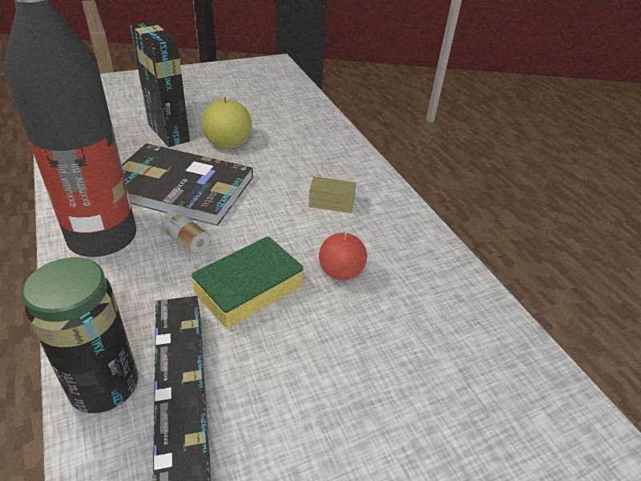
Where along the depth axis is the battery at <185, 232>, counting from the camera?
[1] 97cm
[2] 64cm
2
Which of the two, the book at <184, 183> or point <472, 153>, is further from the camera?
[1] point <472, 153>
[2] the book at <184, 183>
1
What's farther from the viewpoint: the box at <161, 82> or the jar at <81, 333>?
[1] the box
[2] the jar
1
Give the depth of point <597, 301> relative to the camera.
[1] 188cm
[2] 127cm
1
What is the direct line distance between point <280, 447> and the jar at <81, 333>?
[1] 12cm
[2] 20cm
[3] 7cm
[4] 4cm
2
